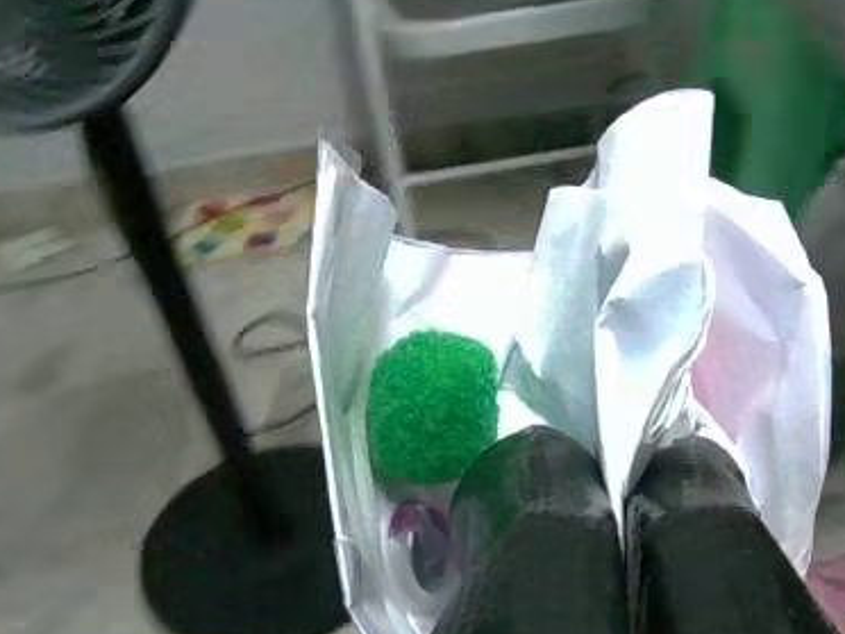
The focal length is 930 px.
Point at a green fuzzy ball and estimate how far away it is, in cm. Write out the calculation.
Pixel: (432, 407)
Opposite edges: (431, 330), (431, 485)
Size in the image = 485 - 330 = 155 px
Actual size ≈ 1.9 cm
Depth = focal length × actual size / size in the image = 930 × 1.9 / 155 = 11.4 cm
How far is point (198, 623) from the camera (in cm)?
93.0
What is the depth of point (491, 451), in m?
0.10
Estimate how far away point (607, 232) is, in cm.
10.0
